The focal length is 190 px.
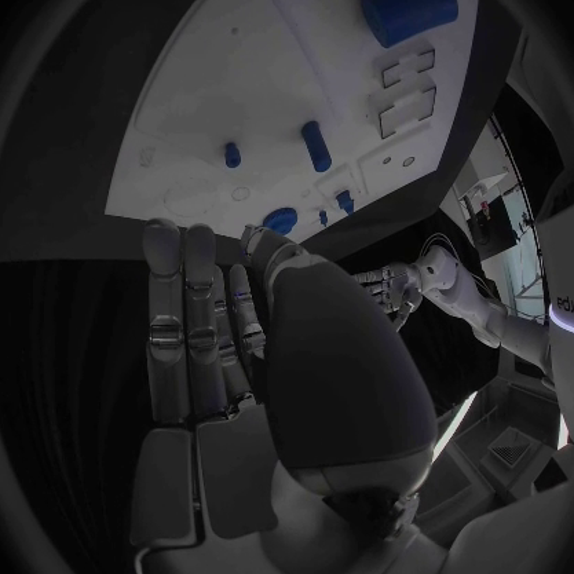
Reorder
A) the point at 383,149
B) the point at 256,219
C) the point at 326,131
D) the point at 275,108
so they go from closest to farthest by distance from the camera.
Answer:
the point at 275,108
the point at 326,131
the point at 383,149
the point at 256,219

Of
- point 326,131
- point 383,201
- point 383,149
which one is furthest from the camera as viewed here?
point 383,201

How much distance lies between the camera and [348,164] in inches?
8.63

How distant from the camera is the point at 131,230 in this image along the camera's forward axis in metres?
0.186

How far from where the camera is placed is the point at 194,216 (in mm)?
214

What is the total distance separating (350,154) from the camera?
20.3cm

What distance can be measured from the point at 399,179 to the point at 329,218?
0.490 ft

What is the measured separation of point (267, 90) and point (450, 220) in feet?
5.810

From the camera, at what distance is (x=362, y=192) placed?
29.2 centimetres

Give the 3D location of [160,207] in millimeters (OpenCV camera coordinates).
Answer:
(-143, -73, 174)

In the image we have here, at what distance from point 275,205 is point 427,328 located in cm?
129.5

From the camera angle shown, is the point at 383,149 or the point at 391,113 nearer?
the point at 391,113

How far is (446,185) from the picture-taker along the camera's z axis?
0.357 m

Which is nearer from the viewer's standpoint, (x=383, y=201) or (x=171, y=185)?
(x=171, y=185)

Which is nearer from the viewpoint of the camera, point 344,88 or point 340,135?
point 344,88

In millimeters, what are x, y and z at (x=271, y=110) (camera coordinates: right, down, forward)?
(-12, -108, 118)

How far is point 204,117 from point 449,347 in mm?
1591

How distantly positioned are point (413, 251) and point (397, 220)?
80.1 centimetres

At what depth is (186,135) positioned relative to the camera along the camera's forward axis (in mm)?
108

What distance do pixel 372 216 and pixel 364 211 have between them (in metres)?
0.058

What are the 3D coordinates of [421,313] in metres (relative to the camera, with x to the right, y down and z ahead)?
(0.924, 0.140, 1.064)

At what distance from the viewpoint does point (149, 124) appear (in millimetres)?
86

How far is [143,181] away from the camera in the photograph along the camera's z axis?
13.5cm
